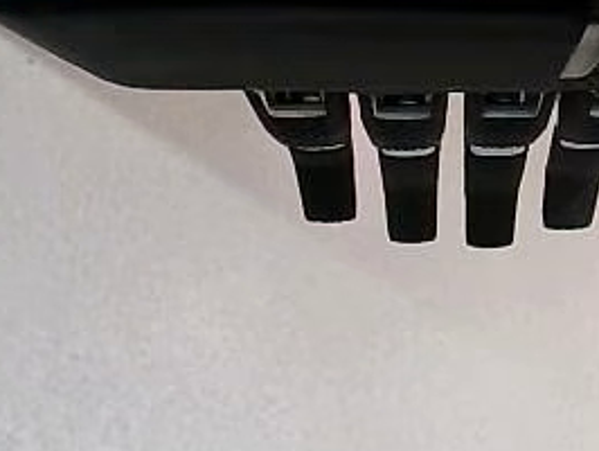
The spot at pixel (185, 334) and the spot at pixel (1, 82): which is further from the camera?
spot at pixel (1, 82)

Camera-to-spot at pixel (383, 251) range? (in mm) Number only.
863

How far does the camera sit from the spot at pixel (118, 323)? (in mm) Number only.
729

what depth is the spot at pixel (582, 416) at
(in mm) Number only.
787

How much distance lies between the spot at pixel (185, 334) and the spot at pixel (109, 319), point to point? (in mm) Number only.
69

Need depth of the spot at pixel (109, 319) from the camera. (in mm) Number only.
730

From this vantage point, how far off is the spot at pixel (582, 382)? (in mm) Number only.
816

